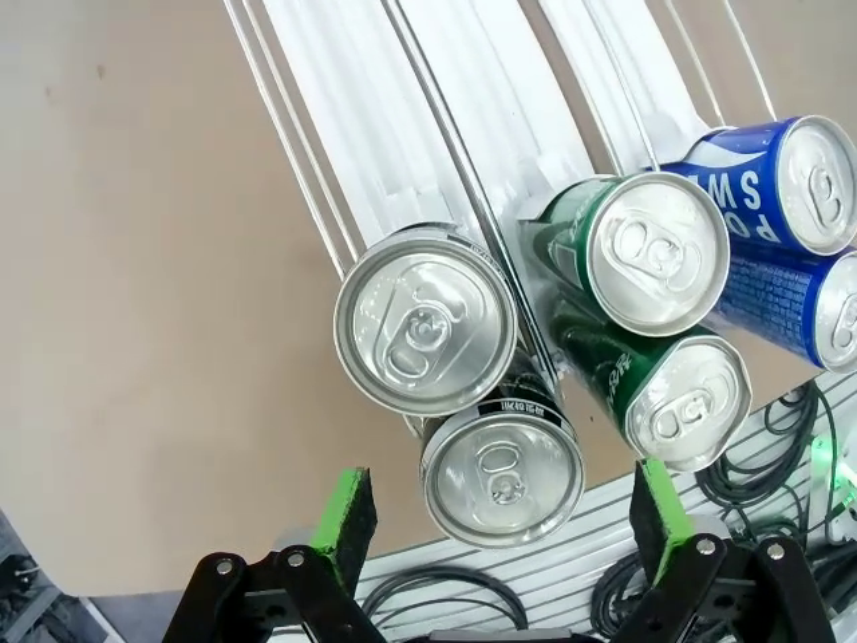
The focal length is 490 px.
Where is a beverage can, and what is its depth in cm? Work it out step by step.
Position in the image: (423, 314)
Opposite edges: (376, 244), (473, 401)
Size in the image = sqrt((473 - 376)^2 + (401 - 244)^2) = 185 px
Actual size ≈ 5.4 cm
Depth = focal length * actual size / size in the image = 490 * 5.4 / 185 = 14.3 cm
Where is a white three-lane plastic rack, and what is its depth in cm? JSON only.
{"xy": [418, 110], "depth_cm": 25.3}
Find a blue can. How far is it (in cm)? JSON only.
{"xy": [781, 180], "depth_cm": 12.8}
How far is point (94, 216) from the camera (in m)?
0.280
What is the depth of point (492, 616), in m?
0.523
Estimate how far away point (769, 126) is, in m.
0.141
